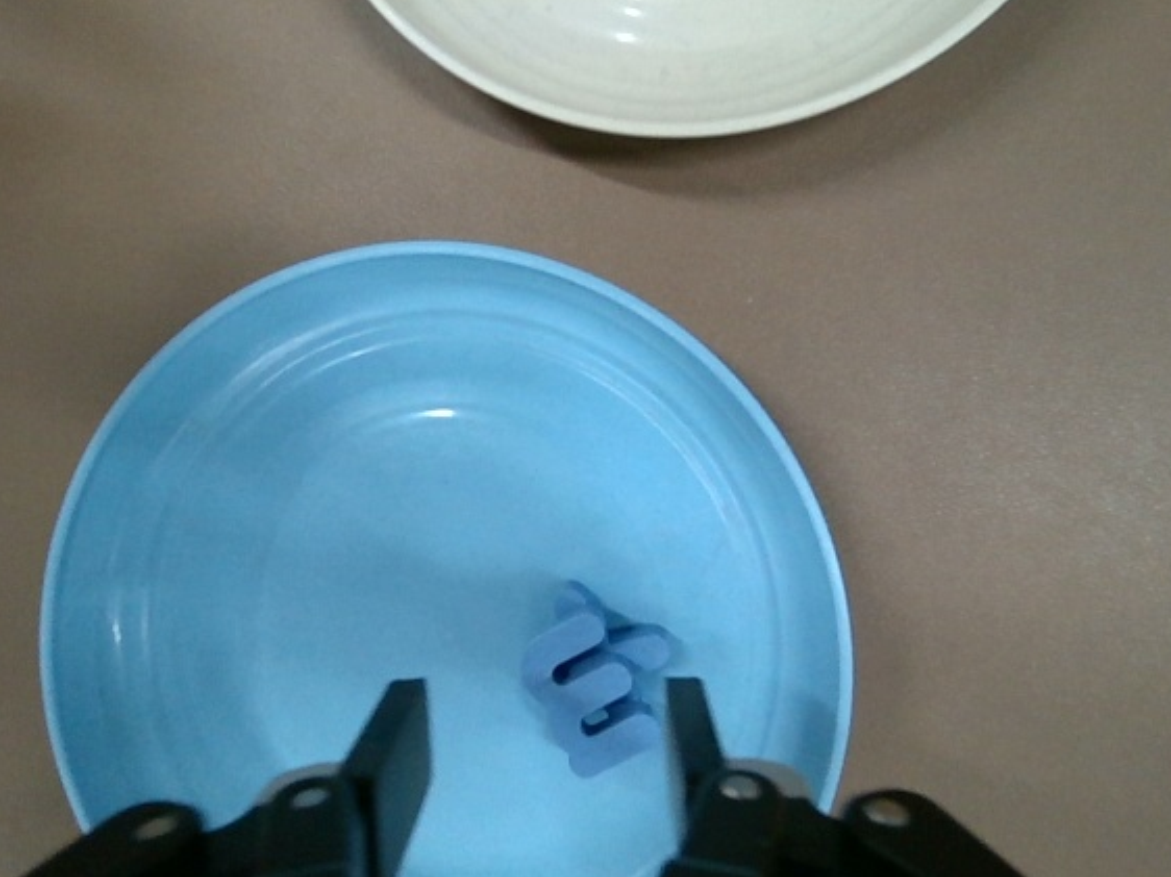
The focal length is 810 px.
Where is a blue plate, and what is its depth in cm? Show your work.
Position in the image: (340, 496)
Edges: (46, 580), (840, 580)
Size in the image = 840 - 46 = 794 px
Actual size ≈ 20.9 cm
Distance = focal length · actual size / size in the image = 810 · 20.9 / 794 = 21.3 cm
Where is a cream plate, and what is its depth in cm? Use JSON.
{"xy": [651, 28], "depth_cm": 22.1}
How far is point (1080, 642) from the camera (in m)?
0.21
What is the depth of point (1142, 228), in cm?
20.4
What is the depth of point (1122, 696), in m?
0.20
